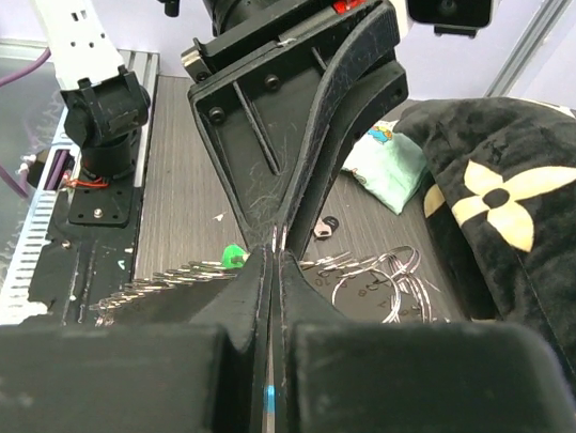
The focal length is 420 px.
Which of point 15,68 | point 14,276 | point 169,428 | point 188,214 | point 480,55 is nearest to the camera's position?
point 169,428

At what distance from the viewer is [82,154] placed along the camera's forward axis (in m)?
0.515

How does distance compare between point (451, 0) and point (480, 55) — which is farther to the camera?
point (480, 55)

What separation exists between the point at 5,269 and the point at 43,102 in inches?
11.84

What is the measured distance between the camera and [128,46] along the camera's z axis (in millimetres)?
759

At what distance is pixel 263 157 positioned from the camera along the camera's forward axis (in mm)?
182

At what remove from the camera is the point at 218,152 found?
0.609 feet

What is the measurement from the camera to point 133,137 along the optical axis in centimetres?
59.3

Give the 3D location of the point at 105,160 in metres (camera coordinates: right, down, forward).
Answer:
(-0.229, -0.070, 0.519)

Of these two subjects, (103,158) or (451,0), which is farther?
(103,158)

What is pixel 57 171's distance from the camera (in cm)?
55.0

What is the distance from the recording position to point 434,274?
1.866 ft

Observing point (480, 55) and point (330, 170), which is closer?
point (330, 170)

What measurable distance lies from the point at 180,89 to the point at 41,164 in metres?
0.270

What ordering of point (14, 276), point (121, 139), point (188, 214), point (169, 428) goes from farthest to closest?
1. point (188, 214)
2. point (121, 139)
3. point (14, 276)
4. point (169, 428)

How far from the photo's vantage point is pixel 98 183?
53.8 cm

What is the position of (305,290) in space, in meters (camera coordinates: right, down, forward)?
(0.004, 0.018, 0.101)

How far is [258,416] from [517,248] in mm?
443

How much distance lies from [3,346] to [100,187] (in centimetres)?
55.1

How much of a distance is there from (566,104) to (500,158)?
408 mm

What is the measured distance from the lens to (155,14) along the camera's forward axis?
721 millimetres

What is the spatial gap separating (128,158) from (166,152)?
77 mm

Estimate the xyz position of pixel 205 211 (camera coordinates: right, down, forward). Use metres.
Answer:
(-0.110, -0.007, 0.560)
